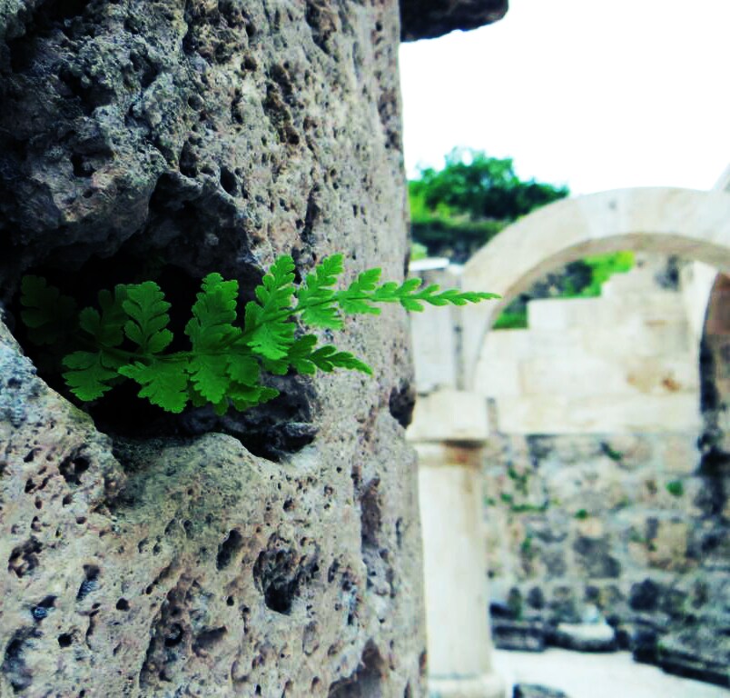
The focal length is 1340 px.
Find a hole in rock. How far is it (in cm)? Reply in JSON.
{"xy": [180, 291], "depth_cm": 39.7}
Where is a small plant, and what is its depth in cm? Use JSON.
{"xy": [212, 334], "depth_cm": 35.9}
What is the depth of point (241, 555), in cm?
37.3
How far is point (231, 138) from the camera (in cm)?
38.2
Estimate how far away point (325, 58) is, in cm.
42.2
